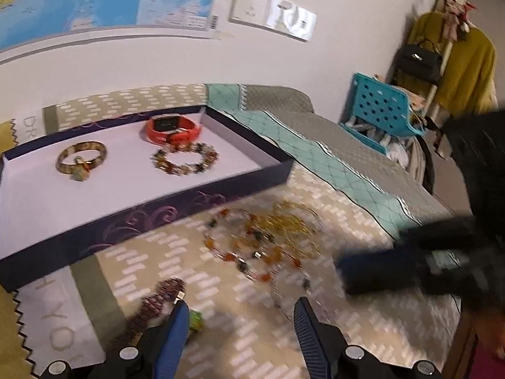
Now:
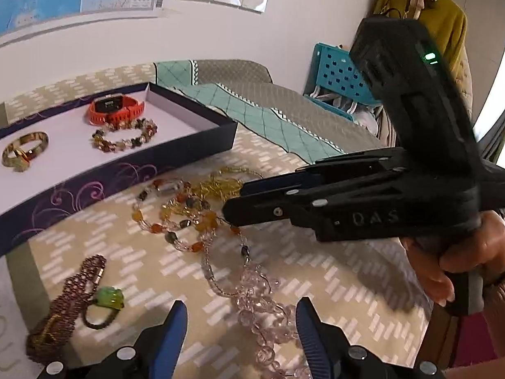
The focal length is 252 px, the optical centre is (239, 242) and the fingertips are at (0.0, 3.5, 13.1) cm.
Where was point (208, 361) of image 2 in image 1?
[277, 378]
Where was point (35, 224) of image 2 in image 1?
[106, 241]
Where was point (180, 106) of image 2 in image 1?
[236, 135]
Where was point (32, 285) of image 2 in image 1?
[104, 300]
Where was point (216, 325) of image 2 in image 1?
[284, 347]
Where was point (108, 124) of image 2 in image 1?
[168, 144]
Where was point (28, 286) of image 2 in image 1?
[99, 301]
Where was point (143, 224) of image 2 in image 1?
[215, 252]
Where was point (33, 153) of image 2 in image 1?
[93, 164]
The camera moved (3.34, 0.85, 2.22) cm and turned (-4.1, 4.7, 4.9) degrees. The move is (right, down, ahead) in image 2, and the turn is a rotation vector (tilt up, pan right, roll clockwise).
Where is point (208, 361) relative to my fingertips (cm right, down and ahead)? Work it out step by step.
In image 1: (277, 378)
Lens distortion: too large to triangulate
Depth ≈ 11.8 cm
Right of the camera ≈ -1.6 cm
Down from the camera ≈ 6.0 cm
Offset = (right, down, depth) - fingertips = (-1.6, 6.0, 11.8) - (0.0, 3.5, 13.1) = (-1.6, 2.5, -1.3) cm
If I closed now, would that point be between the fingertips? no
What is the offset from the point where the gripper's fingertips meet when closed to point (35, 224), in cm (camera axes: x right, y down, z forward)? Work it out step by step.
In image 1: (106, 241)
Lens distortion: too large to triangulate
Depth ≈ 13.2 cm
Right of the camera ≈ -14.2 cm
Down from the camera ≈ -1.3 cm
Offset = (right, down, depth) - fingertips = (-14.2, -1.3, 13.2) - (0.0, 3.5, 13.1) = (-14.2, -4.8, 0.1) cm
If I closed now, would that point be between the fingertips? no
